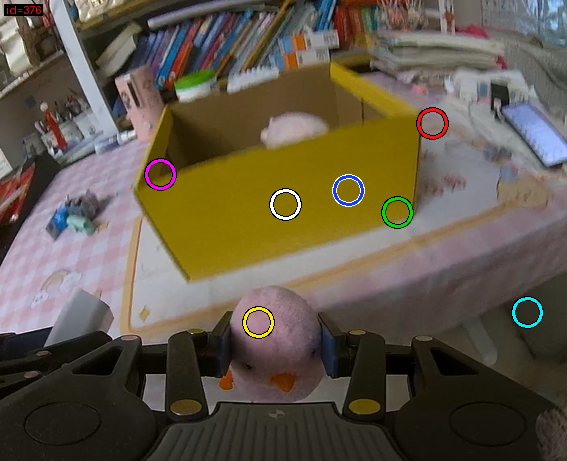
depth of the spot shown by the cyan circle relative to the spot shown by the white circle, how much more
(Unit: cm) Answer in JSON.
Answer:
{"answer_cm": 51.6}
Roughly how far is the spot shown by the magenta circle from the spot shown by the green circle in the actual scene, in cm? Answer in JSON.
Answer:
{"answer_cm": 24.3}
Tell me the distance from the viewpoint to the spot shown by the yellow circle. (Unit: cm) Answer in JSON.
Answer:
{"answer_cm": 11.3}
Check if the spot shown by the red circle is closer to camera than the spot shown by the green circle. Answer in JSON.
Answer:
{"answer": false}
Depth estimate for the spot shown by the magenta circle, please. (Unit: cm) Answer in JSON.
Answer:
{"answer_cm": 28.3}
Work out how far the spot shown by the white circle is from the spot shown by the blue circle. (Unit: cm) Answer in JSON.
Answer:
{"answer_cm": 5.8}
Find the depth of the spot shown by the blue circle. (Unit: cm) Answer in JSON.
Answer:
{"answer_cm": 26.7}
